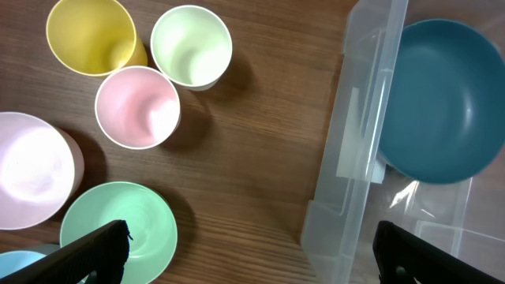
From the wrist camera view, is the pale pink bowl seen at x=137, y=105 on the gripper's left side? yes
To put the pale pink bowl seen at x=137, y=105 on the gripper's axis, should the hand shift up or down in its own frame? You'd move down.
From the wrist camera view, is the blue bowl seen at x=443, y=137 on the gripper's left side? no
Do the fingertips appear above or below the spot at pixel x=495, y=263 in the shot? In the shot, the fingertips are above the spot at pixel x=495, y=263.
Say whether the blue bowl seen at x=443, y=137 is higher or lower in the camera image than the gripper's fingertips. The blue bowl seen at x=443, y=137 is higher in the camera image.
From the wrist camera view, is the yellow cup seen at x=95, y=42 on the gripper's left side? yes
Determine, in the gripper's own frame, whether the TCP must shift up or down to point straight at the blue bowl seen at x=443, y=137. To aim directly at the blue bowl seen at x=443, y=137, the end effector must shift, in its own frame, down.
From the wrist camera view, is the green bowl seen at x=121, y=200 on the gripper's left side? yes
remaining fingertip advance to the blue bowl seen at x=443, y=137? About 257 mm, forward only.
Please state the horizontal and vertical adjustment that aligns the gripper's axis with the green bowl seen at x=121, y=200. To center the green bowl seen at x=121, y=200 on the tool axis, the gripper moves 160 mm to the left and 129 mm down.
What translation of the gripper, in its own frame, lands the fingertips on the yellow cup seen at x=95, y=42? It's 175 mm to the left, 48 mm up and 233 mm forward.
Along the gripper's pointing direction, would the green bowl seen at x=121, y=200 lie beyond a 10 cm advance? yes
